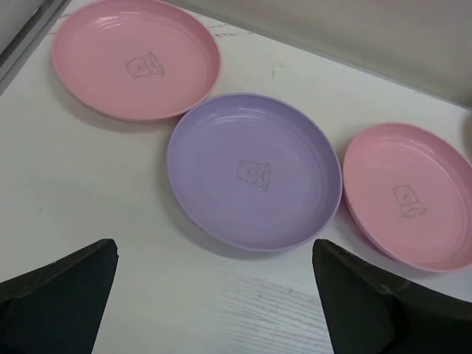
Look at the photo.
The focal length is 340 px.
Compared with the pink plate seen at (416, 197), is the gripper farther left?
yep

If only the gripper can move, must it move right to line up with the lilac plate seen at (256, 175)?
yep

Along the gripper's pointing axis, does a displacement of 10 centimeters bring the fingertips beyond the plane level with the lilac plate seen at (256, 175)?
nope

